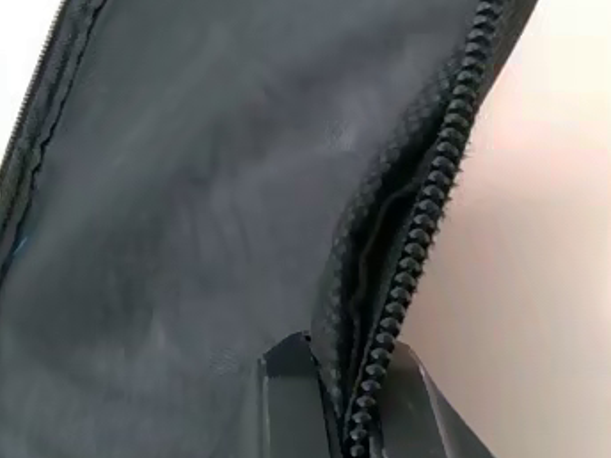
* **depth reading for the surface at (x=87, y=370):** 126 millimeters
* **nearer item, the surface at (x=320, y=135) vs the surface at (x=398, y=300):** The surface at (x=398, y=300)
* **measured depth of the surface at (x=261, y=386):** 72 millimeters
